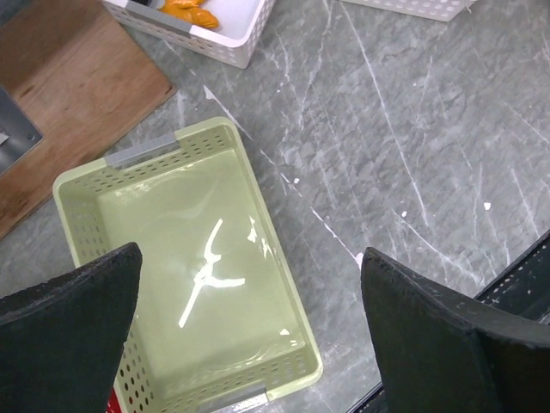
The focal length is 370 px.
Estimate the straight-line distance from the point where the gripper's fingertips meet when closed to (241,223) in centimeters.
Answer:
32.1

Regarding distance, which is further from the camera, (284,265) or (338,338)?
(338,338)

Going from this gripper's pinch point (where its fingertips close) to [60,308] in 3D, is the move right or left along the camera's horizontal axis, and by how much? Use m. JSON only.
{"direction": "left", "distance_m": 0.042}

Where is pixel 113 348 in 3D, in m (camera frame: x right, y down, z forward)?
(-0.053, 0.046, 0.119)

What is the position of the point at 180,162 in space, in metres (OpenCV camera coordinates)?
(-0.119, -0.055, 0.459)

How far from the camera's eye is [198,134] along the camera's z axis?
1.319 ft

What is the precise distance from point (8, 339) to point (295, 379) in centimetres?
34.6

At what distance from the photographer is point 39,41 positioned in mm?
483

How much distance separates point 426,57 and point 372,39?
7.6 cm

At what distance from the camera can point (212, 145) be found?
0.45 m

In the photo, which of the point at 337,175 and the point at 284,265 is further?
the point at 337,175

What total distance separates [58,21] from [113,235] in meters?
0.30

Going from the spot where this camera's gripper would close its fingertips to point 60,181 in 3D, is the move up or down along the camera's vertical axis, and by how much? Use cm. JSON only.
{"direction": "up", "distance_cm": 4.6}

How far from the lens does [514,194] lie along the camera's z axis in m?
0.48

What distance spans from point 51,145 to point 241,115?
9.74 inches

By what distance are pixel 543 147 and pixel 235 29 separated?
431 millimetres

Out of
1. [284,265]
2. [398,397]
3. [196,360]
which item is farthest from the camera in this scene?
[196,360]

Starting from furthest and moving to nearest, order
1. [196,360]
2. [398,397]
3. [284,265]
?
[196,360]
[284,265]
[398,397]

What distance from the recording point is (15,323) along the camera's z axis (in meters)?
0.07

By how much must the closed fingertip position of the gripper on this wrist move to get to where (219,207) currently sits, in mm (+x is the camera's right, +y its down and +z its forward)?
(-61, -17, 321)

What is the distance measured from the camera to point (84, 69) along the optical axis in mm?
479

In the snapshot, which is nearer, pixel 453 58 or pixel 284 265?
pixel 284 265

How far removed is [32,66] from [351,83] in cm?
42.4

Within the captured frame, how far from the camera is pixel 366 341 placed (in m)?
0.46

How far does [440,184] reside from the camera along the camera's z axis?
47.8 cm

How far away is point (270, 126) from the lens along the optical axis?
48.5cm

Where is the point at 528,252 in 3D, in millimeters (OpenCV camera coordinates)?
(319, 58, 470)
